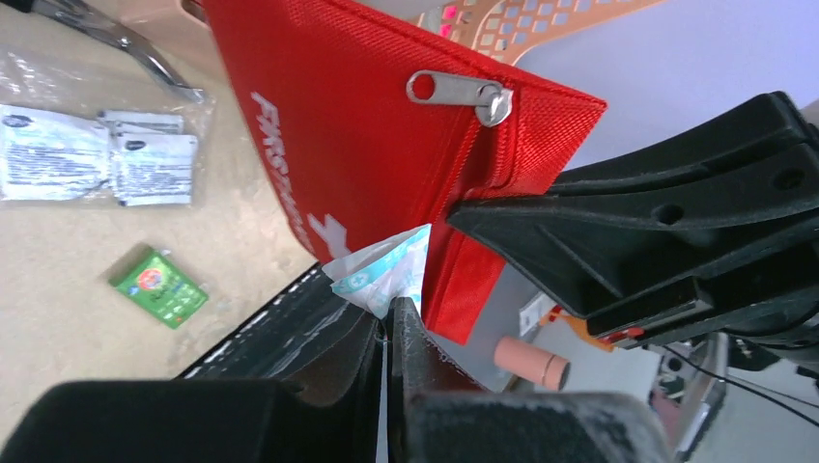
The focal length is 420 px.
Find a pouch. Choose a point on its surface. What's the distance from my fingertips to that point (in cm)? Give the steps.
Where the fingertips would meet: at (393, 305), depth ≈ 14.8 cm
Pouch: at (386, 116), depth ≈ 12.7 cm
Forward = object depth - fingertip depth = 12.7 - 14.8 = -2.1 cm
Right of the fingertips ≈ -0.1 cm
Down from the fingertips ≈ -6.1 cm
Straight-line distance = √(forward² + right² + down²) = √((-2.1)² + (-0.1)² + (-6.1)²) = 6.5 cm
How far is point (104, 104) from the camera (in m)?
0.257
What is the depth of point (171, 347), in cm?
32.9
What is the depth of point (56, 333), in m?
0.267
